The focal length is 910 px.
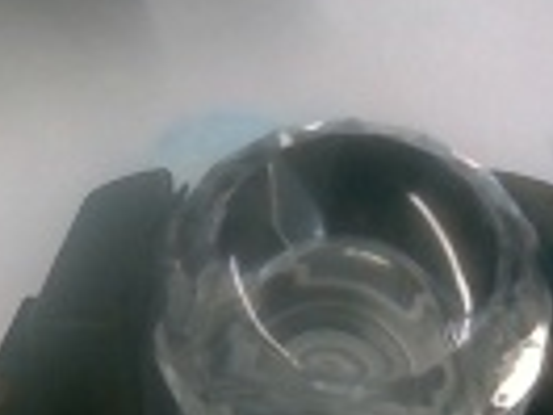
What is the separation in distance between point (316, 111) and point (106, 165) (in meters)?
0.056

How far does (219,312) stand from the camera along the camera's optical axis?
0.284ft

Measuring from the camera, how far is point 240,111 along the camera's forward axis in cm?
23.7

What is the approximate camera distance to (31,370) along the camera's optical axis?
0.248 feet

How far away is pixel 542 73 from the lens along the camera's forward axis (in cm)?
25.0

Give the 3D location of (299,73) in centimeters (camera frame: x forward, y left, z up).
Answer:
(24.5, -0.6, 3.6)

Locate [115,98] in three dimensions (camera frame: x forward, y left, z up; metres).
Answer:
(0.237, 0.042, 0.028)

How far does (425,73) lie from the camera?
0.248 m

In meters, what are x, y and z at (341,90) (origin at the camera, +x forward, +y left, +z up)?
(0.243, -0.017, 0.031)

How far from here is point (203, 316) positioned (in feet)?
0.283

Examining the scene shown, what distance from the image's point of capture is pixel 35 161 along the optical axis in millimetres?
225

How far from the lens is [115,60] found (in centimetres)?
24.3

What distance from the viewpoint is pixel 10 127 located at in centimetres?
23.0
